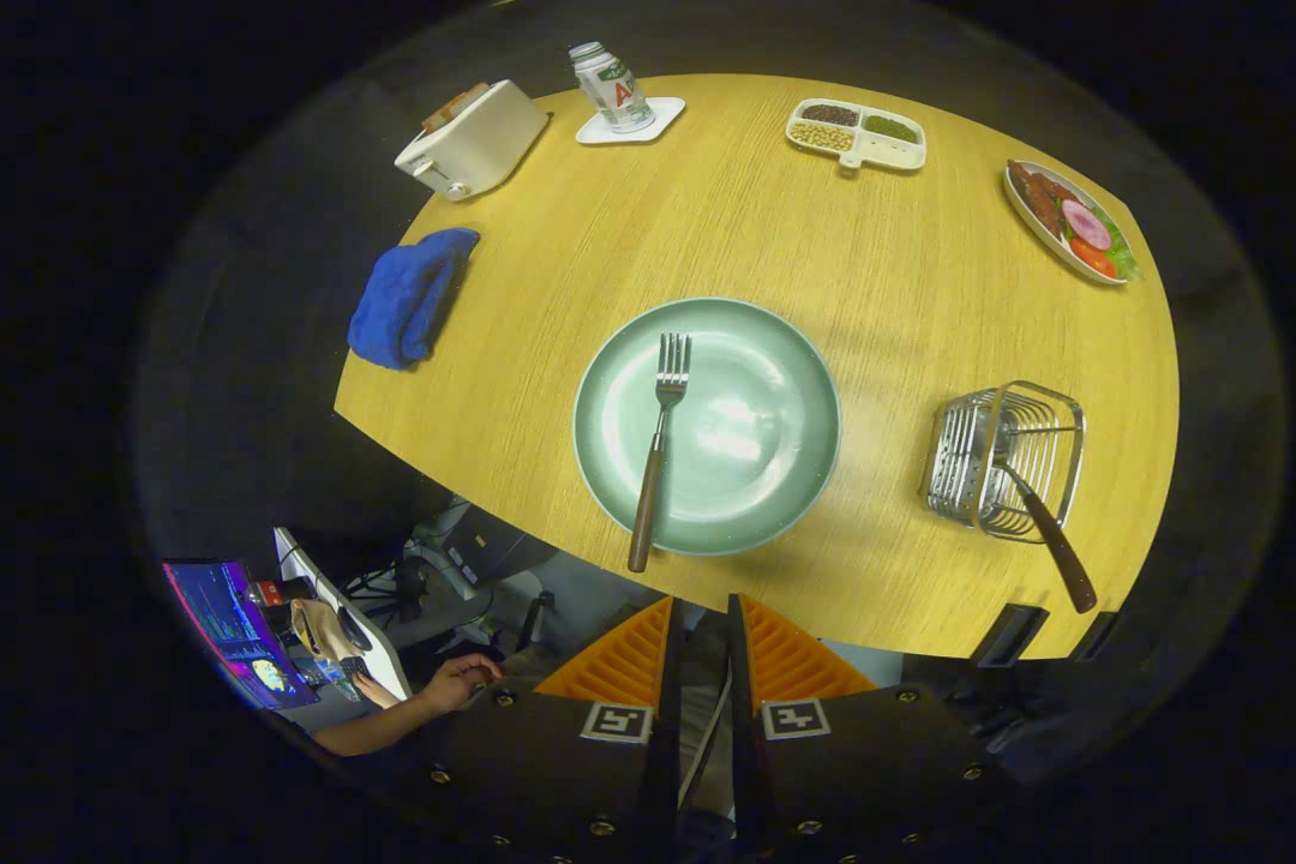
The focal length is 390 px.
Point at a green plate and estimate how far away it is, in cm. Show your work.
Location: (750, 445)
Opposite edges: (574, 426), (839, 426)
Span in pixels = 839 − 574 = 265 px
Physical span ≈ 21.2 cm
Depth = focal length × physical span / span in pixels = 390 × 21.2 / 265 = 31.2 cm
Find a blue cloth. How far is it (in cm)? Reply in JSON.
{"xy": [393, 334], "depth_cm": 33.1}
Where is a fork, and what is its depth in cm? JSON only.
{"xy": [675, 343], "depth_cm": 32.1}
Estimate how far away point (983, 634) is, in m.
0.254
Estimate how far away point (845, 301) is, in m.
0.299
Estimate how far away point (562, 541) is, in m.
0.355
